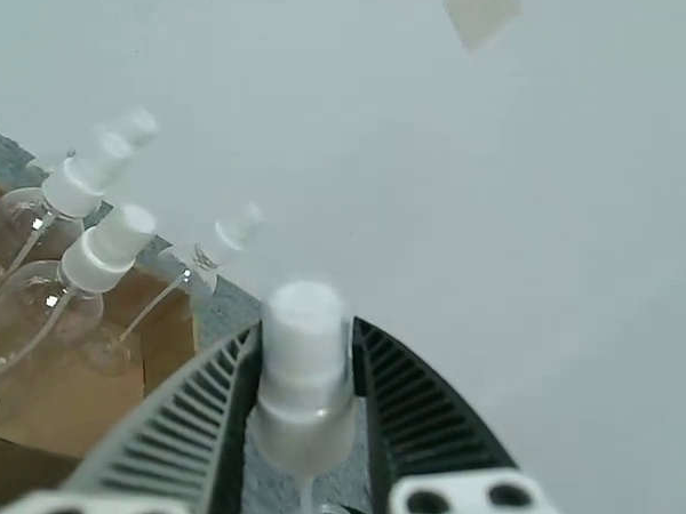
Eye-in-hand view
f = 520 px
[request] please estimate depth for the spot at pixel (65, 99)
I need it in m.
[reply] 0.456 meters
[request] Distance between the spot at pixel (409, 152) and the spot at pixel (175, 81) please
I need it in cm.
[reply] 25.1 centimeters
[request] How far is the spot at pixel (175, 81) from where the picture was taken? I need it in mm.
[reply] 470 millimeters
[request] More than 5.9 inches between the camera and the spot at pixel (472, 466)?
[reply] Nope
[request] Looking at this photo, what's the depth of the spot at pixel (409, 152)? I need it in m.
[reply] 0.571 meters
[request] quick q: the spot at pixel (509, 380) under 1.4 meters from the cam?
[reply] Yep
